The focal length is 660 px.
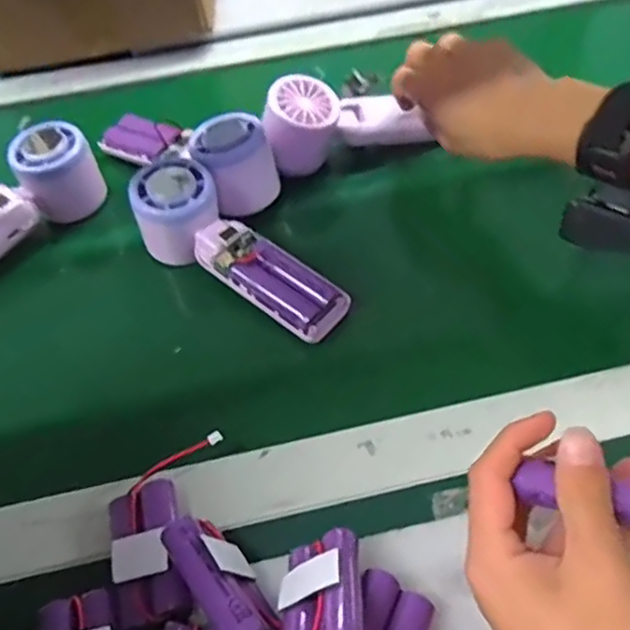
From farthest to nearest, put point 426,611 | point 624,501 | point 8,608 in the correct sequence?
point 8,608
point 426,611
point 624,501

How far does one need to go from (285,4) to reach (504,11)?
8.78 inches

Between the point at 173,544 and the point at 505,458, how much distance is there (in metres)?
0.15

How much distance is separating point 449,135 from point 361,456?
223mm

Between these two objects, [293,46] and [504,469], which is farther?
[293,46]

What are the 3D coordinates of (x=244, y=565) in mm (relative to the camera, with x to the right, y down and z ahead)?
(-33, 117, 309)

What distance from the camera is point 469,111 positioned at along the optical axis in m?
0.43

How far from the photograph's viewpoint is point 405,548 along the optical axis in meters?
0.32

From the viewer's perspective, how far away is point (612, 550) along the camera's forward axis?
0.24 m

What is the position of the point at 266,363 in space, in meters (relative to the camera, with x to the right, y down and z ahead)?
(-0.036, 0.036, 0.489)

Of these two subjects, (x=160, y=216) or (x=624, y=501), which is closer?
(x=624, y=501)

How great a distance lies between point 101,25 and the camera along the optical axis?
2.019ft

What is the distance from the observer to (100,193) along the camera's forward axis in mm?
526

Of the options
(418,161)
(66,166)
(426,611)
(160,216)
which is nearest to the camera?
(426,611)

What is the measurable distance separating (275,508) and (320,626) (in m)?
0.10

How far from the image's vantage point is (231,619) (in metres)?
0.28

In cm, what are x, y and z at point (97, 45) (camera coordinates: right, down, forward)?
(-20.7, -25.7, 63.2)

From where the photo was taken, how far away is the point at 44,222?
20.28 inches

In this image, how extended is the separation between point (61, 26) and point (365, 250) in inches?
14.37

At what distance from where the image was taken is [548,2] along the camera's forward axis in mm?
655

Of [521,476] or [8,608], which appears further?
[8,608]

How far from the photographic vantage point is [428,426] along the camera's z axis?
0.37 metres

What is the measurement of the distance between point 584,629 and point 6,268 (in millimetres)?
445
